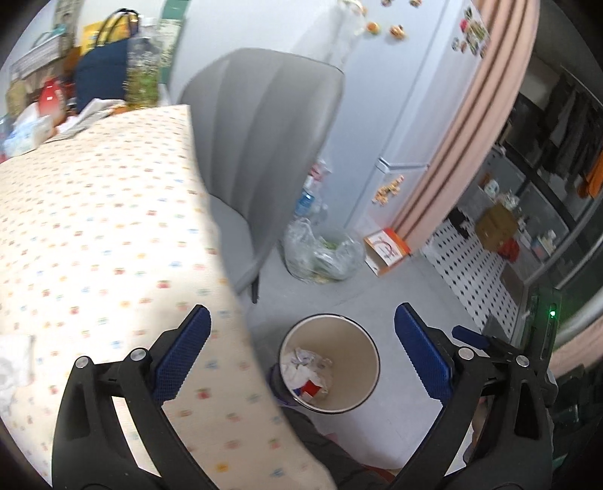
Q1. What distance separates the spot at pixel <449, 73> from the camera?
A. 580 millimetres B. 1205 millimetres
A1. A

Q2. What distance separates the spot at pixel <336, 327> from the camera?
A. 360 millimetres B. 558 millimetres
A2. B

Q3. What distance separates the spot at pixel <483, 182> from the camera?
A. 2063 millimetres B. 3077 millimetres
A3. A

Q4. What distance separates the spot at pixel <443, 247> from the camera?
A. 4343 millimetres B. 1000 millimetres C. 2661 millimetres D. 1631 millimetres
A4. D

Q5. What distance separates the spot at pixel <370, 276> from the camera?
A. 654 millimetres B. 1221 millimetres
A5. B

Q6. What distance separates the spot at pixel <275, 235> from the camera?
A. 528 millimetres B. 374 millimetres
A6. A

